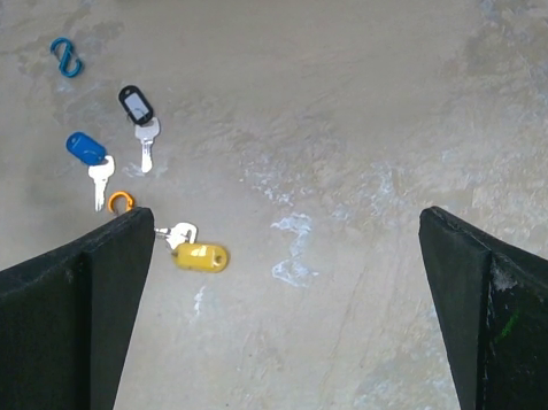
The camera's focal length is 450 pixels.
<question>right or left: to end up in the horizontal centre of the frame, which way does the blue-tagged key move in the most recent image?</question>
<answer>right</answer>
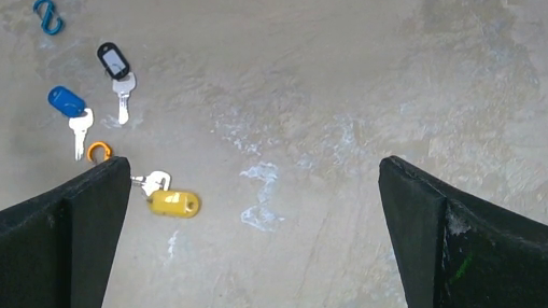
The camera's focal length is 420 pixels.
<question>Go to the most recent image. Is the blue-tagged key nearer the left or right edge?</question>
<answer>left</answer>
